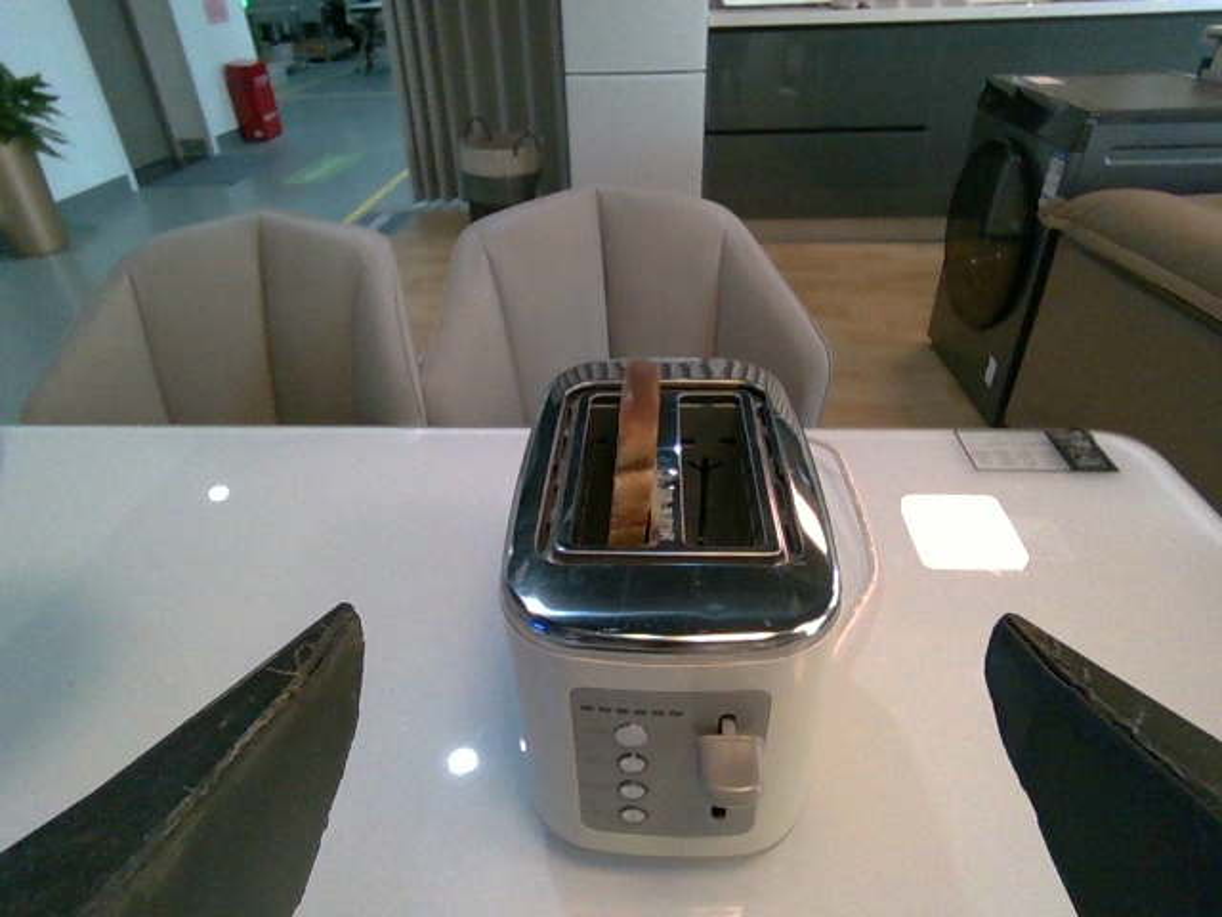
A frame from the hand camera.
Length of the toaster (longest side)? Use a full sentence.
The maximum extent of the toaster is roughly 0.287 meters.

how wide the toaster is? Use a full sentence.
The width across the toaster works out to 0.140 meters.

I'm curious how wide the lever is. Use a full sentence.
The physical width of the lever comes out to 0.027 meters.

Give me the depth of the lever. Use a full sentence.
The z-distance from the camera to the lever is 0.328 meters.

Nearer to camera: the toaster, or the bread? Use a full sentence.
Of the two, the toaster and the bread, the one nearest the camera is the toaster.

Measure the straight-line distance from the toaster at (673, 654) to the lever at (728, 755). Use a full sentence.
In the real scene, the toaster at (673, 654) and the lever at (728, 755) are separated by 0.061 meters, point to point.

